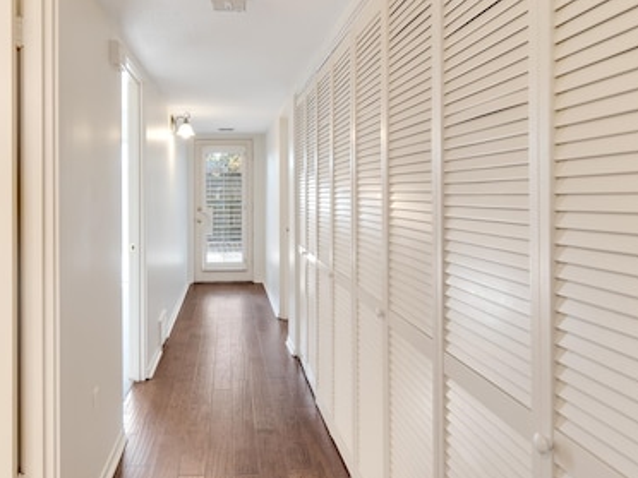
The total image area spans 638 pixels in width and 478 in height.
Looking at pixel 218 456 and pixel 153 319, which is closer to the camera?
pixel 218 456

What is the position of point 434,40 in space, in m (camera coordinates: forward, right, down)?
(1.40, 0.32, -0.57)

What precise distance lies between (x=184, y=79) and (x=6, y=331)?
2705mm

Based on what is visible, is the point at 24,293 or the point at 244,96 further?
the point at 244,96

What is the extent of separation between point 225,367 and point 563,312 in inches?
136

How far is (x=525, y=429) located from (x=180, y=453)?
2.17 m

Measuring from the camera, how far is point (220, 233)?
772 cm

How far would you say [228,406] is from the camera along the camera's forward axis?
331 cm

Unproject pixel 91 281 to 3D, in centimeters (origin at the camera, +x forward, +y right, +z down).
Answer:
(210, -104, 20)

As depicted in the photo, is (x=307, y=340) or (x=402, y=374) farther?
(x=307, y=340)

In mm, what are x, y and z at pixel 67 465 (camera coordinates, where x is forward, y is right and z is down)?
(1779, -949, 847)

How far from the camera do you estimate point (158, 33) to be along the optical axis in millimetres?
2568

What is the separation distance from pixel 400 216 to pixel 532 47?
32.5 inches

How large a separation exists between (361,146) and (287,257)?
3.20 metres

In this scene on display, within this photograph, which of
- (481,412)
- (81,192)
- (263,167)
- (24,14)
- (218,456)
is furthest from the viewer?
(263,167)

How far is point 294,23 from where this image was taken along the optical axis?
252 centimetres

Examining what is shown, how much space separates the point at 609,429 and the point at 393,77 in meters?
1.29

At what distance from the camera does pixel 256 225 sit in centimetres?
779

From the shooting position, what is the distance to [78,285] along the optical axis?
1.89 metres

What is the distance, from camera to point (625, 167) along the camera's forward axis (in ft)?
2.58

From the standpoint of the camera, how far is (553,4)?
2.99 ft

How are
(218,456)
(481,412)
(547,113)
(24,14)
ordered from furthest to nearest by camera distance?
(218,456), (24,14), (481,412), (547,113)

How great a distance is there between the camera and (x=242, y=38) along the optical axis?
2719 mm
